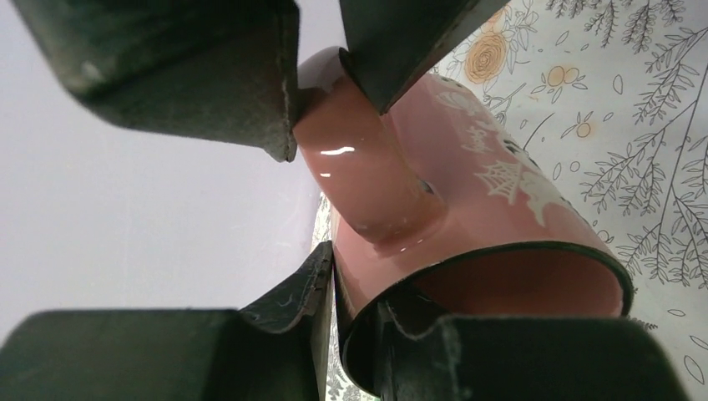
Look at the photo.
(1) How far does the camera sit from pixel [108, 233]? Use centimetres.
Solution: It's roughly 41.1 cm from the lens.
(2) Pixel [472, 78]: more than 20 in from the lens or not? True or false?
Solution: false
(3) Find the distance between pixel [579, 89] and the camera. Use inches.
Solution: Somewhere near 8.7 in.
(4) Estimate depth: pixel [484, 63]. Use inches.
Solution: 11.1 in.
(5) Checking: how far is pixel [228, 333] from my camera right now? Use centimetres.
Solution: Somewhere near 3.4 cm.
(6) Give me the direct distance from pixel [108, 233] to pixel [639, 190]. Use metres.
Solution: Roughly 0.493 m.
